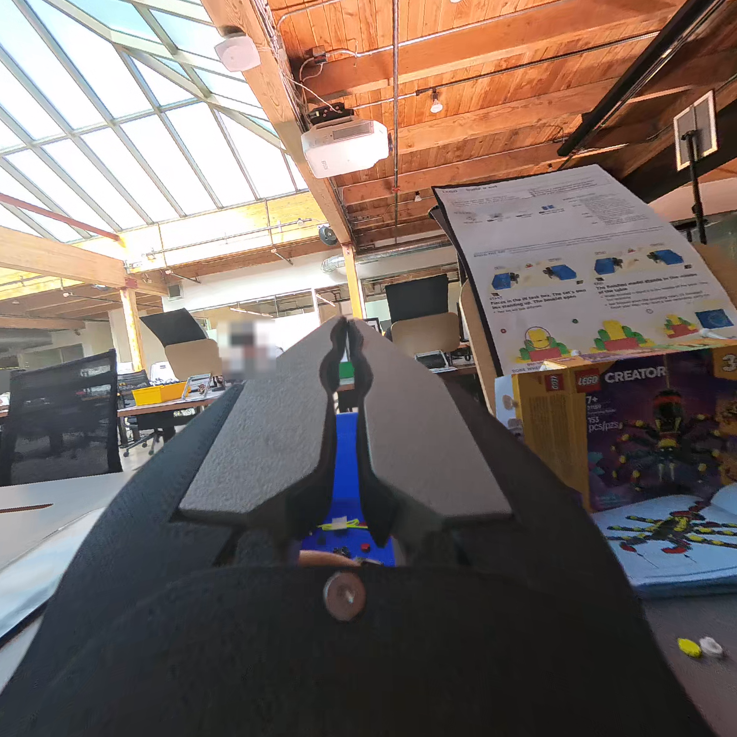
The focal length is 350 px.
What's the depth to the lego box @ (636, 422)? Use a full sentence.
The lego box @ (636, 422) is at a depth of 33 centimetres.
how far is the open instruction booklet @ (677, 535) from the lego box @ (636, 422) in real life
Use a full sentence.
The distance of the lego box @ (636, 422) from the open instruction booklet @ (677, 535) is about 9 centimetres.
Is the printed instruction sheet @ (587, 268) nearer than 60 centimetres to the camera or not? Answer yes or no.
Yes
